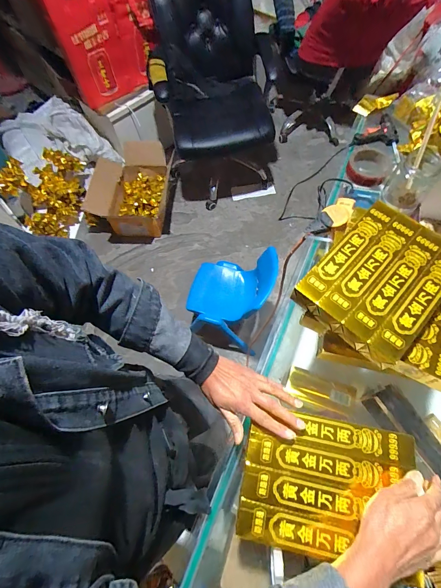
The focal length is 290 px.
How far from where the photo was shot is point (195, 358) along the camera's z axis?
0.451 metres

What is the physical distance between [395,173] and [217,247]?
113.1 cm

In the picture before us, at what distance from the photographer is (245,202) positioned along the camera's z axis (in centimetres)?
174.4

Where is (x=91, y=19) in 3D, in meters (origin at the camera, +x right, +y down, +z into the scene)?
(-0.491, -1.043, 1.112)

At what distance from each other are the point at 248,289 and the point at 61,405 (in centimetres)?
102.5

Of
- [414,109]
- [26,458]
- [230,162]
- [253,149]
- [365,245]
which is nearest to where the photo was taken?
[26,458]

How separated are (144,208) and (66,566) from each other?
1623 mm

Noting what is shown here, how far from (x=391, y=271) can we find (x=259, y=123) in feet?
4.346

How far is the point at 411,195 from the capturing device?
1.881 ft

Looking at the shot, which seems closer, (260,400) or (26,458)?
(26,458)

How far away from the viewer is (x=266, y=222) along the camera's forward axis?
1.684 metres

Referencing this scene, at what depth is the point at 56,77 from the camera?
75.60 inches

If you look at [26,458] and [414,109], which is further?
[414,109]

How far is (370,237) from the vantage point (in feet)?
1.541

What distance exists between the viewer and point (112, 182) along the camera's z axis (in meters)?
1.713

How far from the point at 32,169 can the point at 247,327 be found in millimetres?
1317

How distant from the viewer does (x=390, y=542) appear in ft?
1.034

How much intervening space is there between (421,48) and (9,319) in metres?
2.149

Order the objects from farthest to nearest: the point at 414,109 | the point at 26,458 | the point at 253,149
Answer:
the point at 253,149 > the point at 414,109 > the point at 26,458

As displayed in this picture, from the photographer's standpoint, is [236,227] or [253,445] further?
[236,227]

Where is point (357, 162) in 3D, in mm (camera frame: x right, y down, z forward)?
(322, -309, 685)

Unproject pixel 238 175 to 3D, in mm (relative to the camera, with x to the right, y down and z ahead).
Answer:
(111, -720, 1783)

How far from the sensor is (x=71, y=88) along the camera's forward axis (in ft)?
6.280
